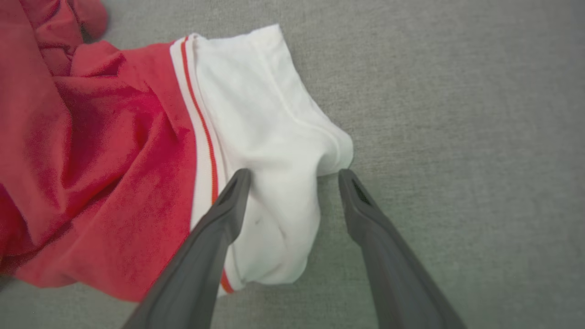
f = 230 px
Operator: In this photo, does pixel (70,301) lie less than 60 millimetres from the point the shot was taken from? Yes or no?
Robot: No
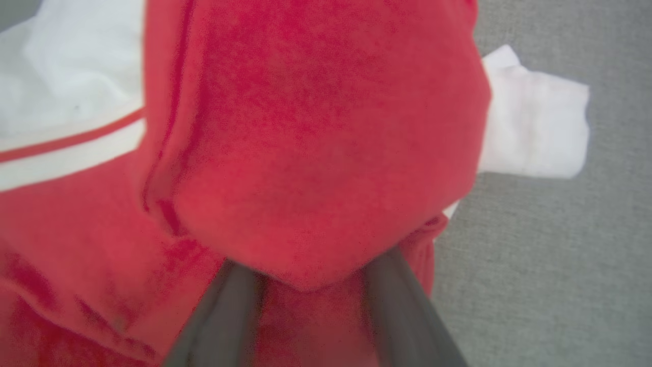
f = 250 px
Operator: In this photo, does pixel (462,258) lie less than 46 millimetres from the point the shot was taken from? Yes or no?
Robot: No
